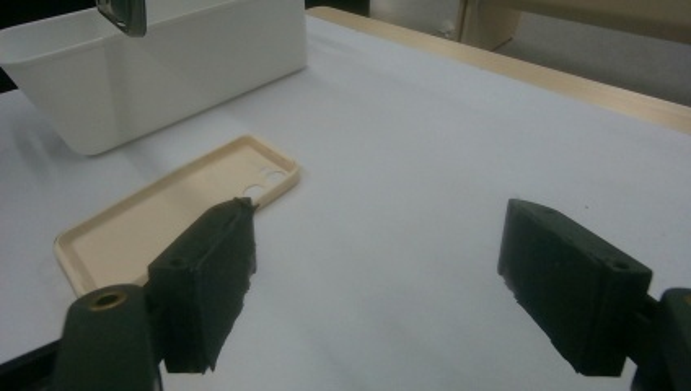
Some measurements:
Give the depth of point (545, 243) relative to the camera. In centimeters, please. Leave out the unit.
8.0
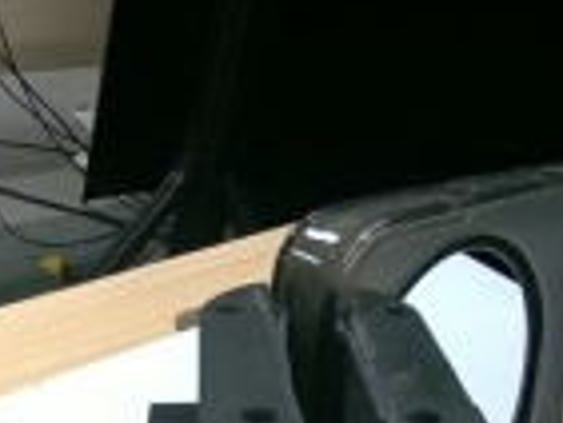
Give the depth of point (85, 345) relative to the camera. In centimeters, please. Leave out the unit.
54.3
